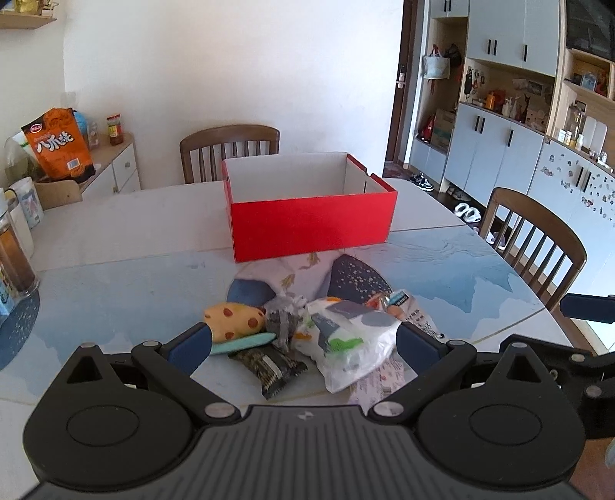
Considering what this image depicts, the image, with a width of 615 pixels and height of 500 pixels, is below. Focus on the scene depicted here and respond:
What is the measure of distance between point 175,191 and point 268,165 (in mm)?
268

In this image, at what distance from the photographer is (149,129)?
3.567 ft

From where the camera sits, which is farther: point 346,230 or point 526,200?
point 526,200

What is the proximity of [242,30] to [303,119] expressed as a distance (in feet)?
1.724

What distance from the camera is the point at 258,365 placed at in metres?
0.284

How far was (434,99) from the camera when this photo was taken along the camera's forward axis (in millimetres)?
2603

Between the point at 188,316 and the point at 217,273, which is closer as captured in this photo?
the point at 188,316

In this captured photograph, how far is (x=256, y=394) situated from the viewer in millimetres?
281

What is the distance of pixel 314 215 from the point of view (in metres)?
0.444

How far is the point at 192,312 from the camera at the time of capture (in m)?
0.369

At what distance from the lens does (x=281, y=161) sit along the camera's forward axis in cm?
58.6

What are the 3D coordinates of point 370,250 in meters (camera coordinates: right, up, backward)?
(0.120, 0.010, -0.510)

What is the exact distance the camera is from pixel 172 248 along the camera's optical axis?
482 mm

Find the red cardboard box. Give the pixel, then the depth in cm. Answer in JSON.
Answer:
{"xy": [311, 223], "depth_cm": 45.1}

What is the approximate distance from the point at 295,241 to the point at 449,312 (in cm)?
27.0

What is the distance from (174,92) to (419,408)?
1362 mm

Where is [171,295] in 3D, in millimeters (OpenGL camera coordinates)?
(-195, -59, -391)

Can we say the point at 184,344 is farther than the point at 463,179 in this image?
No
